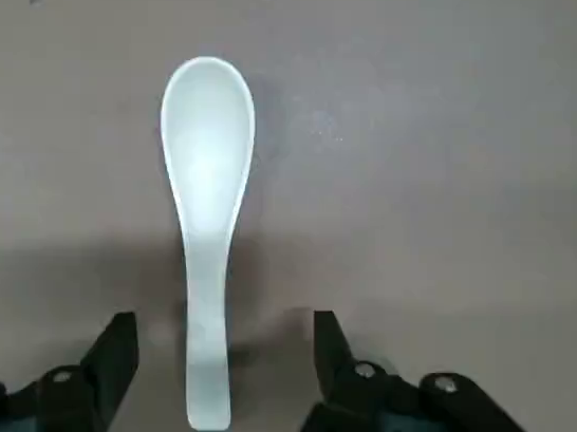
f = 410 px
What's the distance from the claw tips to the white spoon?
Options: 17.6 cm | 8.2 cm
8.2 cm
